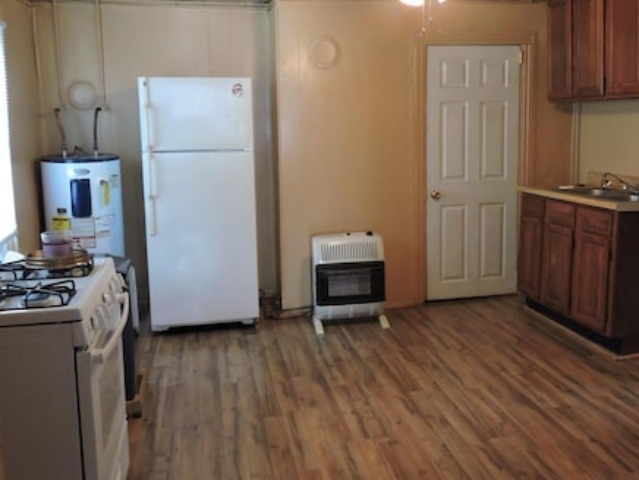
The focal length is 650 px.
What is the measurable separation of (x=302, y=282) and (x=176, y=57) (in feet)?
6.30

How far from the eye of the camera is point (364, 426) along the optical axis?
3.17 meters

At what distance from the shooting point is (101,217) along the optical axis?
440cm

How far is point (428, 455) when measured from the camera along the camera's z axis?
113 inches

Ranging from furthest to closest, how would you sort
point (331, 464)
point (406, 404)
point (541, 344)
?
point (541, 344)
point (406, 404)
point (331, 464)

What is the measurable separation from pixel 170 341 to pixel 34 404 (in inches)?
99.9

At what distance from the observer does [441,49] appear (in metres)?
4.83

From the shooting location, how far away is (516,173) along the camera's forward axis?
16.7 feet

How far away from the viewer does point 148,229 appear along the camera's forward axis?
4418 millimetres

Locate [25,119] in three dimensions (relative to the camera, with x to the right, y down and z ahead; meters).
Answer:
(-1.89, -0.78, 4.28)

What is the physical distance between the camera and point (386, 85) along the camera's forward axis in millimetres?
4792

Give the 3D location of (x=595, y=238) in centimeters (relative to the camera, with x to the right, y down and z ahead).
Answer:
(169, -1, 387)

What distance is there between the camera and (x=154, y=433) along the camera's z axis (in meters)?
3.17

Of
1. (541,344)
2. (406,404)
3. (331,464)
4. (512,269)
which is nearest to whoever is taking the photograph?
(331,464)

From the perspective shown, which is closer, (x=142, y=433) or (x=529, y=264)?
(x=142, y=433)

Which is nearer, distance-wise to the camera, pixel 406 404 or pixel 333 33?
pixel 406 404

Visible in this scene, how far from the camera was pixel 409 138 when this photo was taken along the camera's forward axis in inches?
193

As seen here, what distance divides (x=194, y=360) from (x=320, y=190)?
1.54m

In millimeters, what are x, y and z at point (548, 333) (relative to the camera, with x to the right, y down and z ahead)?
(1563, 639, 4351)

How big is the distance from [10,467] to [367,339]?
2698mm

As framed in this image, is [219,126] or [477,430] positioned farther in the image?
[219,126]

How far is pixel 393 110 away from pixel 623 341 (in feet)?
7.47

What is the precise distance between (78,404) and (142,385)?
1690 millimetres
